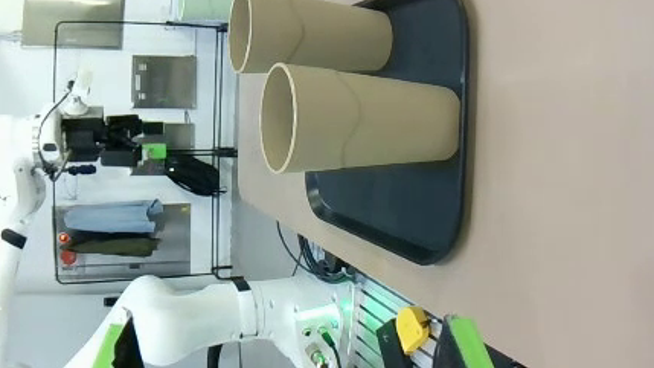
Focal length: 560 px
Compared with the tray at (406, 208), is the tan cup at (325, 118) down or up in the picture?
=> up
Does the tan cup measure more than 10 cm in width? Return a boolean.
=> false
